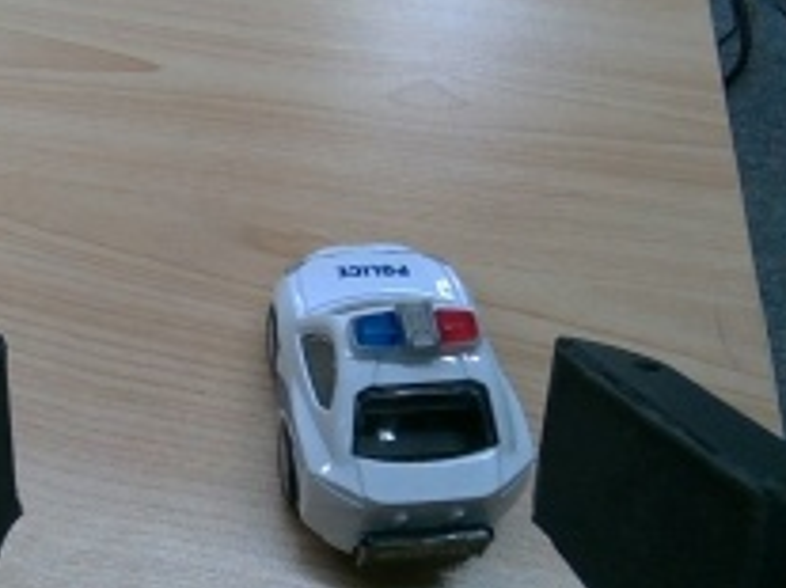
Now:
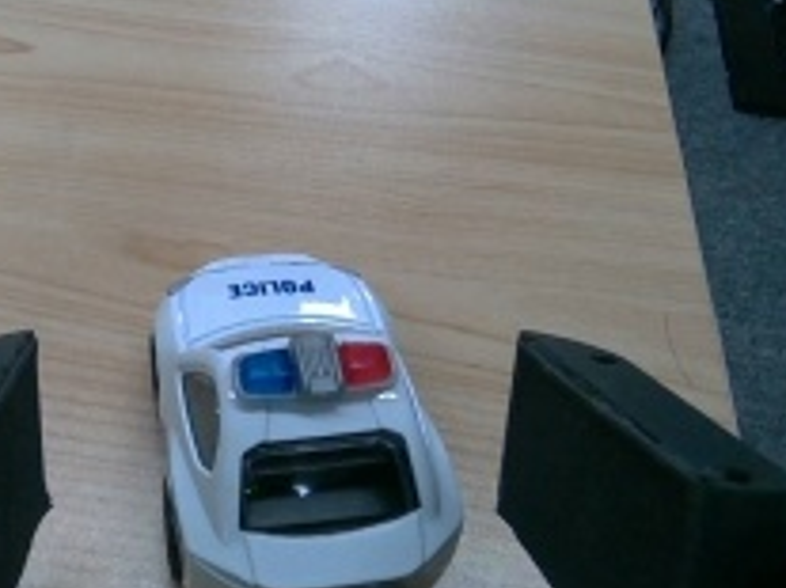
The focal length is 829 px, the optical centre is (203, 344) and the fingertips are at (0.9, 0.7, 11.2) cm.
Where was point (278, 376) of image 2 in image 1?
[386, 333]
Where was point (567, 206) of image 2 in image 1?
[630, 212]
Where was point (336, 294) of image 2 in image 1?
[427, 277]
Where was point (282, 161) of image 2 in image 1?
[377, 168]
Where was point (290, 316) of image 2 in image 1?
[391, 293]
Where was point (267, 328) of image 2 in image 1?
[373, 299]
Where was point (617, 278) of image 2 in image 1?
[673, 275]
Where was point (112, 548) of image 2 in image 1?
[234, 481]
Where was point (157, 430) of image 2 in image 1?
[271, 386]
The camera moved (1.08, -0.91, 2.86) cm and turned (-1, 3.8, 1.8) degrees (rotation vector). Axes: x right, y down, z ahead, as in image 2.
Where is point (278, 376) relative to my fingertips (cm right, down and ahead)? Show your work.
Same point in image 1: (386, 333)
Lens distortion: small
Corrected for the turn = (386, 333) rotated by (1, -3.8, -1.8) degrees = (329, 314)
Parallax in y = 314 - 376 = -62 px
Pixels from centre = 314 - 344 = -30 px
Depth = (focal length * move down - pixels from centre * move ahead) / parallax = (829 * (-0.91) - (-30) * 2.86) / (-62) = (-754.39 - (-85.8)) / (-62) = -668.59 / (-62) = 10.8 cm
Right of the camera = (x - centre x) * depth / focal length = (278 - 203) * 10.8 / 829 = 1.0 cm
Down from the camera = (y - centre y) * depth / focal length = (376 - 344) * 10.8 / 829 = 0.4 cm
Offset = (right, down, depth) - fingertips = (1.0, 0.4, 10.8) - (0.9, 0.7, 11.2) = (0.1, -0.3, -0.4) cm
Would closing now pinch that exact spot? yes
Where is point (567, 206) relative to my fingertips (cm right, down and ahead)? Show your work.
Same point in image 1: (630, 212)
Lens distortion: small
Corrected for the turn = (630, 212) rotated by (1, -3.8, -1.8) degrees = (559, 189)
Parallax in y = 189 - 206 = -17 px
Pixels from centre = 189 - 344 = -155 px
Depth = (focal length * move down - pixels from centre * move ahead) / parallax = (829 * (-0.91) - (-155) * 2.86) / (-17) = (-754.39 - (-443.3)) / (-17) = -311.09 / (-17) = 18.3 cm
Right of the camera = (x - centre x) * depth / focal length = (567 - 203) * 18.3 / 829 = 8.0 cm
Down from the camera = (y - centre y) * depth / focal length = (206 - 344) * 18.3 / 829 = -3.0 cm
Offset = (right, down, depth) - fingertips = (8.0, -3.0, 18.3) - (0.9, 0.7, 11.2) = (7.1, -3.7, 7.1) cm
Would closing now pinch that exact spot? no
